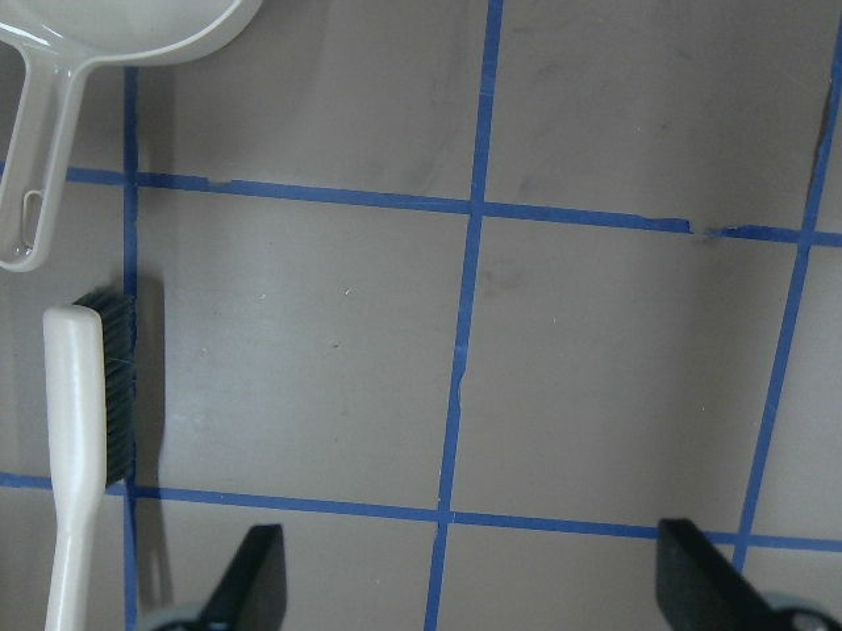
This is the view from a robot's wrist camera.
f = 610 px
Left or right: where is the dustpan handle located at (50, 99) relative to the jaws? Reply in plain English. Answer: Hmm, left.
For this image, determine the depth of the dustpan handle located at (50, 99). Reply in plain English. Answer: 347 mm or so.
